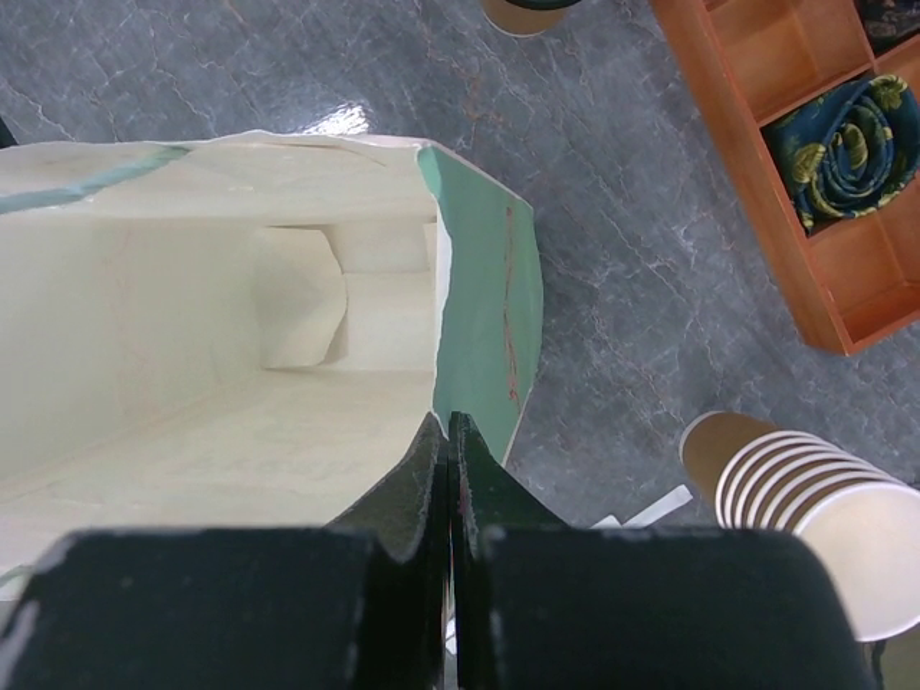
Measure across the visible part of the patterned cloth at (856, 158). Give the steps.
Actual size ≈ 8.2 cm
Edges: (824, 93), (880, 206)
Apparent size = √((880 − 824)² + (206 − 93)²) = 126 px
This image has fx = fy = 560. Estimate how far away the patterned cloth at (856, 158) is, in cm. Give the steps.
Depth = focal length × actual size / apparent size = 560 × 8.2 / 126 = 36.4 cm
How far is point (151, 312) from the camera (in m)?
0.291
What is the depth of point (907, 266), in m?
0.419
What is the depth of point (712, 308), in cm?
43.3
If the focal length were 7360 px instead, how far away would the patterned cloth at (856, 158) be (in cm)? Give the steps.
Depth = focal length × actual size / apparent size = 7360 × 8.2 / 126 = 479.0 cm
